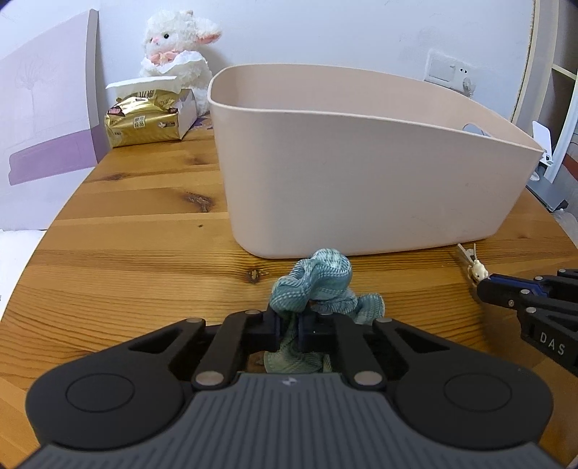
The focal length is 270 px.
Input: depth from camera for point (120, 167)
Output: 12.3 inches
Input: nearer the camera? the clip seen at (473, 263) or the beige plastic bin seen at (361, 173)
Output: The beige plastic bin
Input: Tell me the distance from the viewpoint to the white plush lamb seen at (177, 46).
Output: 14.3 inches
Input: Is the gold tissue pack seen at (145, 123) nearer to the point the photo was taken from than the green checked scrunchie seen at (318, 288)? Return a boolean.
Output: False
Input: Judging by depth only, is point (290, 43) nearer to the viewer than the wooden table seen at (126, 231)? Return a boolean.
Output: False
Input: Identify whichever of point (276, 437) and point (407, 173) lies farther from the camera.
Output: Point (407, 173)
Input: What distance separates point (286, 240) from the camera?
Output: 7.2 inches
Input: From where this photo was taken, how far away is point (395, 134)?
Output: 4.9 inches
